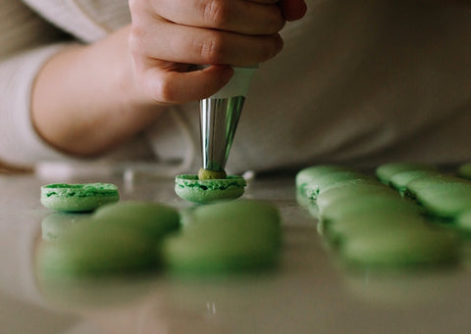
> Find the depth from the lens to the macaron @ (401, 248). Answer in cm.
Approximately 30.4 cm
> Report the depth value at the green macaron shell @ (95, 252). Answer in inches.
Approximately 12.0 in
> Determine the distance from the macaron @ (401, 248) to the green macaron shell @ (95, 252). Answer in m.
Approximately 0.112 m
